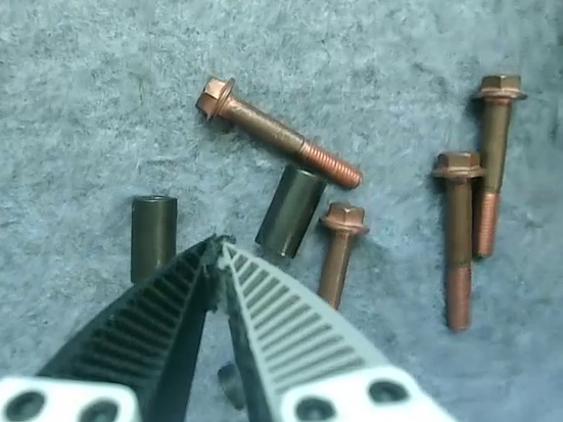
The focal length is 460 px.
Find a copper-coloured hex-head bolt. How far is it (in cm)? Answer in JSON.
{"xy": [217, 101], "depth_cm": 18.0}
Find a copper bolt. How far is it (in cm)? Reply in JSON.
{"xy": [459, 168], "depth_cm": 18.8}
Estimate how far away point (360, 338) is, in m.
0.087
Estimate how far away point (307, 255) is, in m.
0.198
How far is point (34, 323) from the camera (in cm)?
19.0
